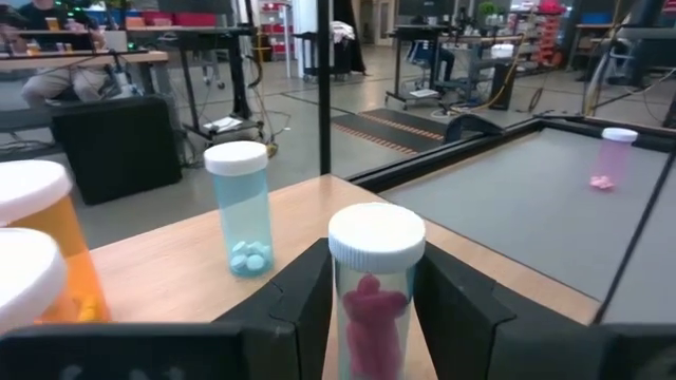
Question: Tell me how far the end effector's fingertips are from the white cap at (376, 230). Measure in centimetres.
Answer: Roughly 1.7 centimetres.

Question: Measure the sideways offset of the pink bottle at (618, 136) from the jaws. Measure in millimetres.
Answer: 264 millimetres right.

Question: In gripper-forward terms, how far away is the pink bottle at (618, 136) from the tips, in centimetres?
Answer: Roughly 23.9 centimetres.

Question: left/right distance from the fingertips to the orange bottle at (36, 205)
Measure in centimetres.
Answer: 10.4 centimetres left.

